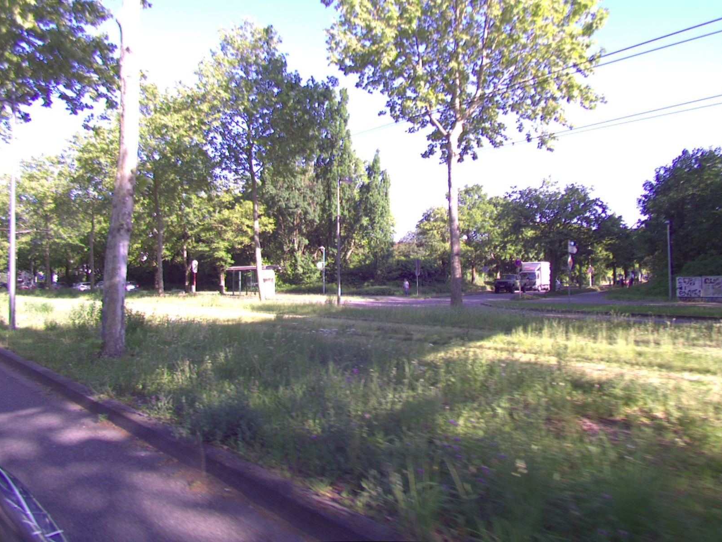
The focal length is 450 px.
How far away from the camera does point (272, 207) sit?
4552 centimetres

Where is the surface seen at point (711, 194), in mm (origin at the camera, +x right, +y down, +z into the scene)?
(25497, -5400, 31918)

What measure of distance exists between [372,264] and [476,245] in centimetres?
1412

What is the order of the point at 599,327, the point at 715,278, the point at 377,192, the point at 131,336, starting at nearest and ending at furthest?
1. the point at 131,336
2. the point at 599,327
3. the point at 715,278
4. the point at 377,192

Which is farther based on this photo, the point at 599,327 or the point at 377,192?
the point at 377,192

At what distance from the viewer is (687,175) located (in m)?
33.7

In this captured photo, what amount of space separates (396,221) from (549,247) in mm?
23388

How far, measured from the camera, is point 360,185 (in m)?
57.0

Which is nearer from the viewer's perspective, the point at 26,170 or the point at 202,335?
the point at 202,335

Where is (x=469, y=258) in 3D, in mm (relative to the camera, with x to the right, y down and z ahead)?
(13832, -1518, 56950)

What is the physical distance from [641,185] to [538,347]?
120 feet

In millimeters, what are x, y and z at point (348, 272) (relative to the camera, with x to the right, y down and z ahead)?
(-1302, 185, 49685)

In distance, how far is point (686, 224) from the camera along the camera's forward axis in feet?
107

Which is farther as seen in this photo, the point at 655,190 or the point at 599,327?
the point at 655,190

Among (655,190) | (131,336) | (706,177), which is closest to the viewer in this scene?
(131,336)

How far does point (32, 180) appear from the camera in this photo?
4668cm

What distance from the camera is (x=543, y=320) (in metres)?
13.4

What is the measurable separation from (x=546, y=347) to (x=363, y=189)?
40295 millimetres

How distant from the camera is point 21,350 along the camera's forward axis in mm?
8570

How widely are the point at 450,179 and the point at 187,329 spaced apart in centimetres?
1125

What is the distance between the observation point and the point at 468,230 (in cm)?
5350

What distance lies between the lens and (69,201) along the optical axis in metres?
41.0

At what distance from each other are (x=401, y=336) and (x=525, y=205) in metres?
31.1
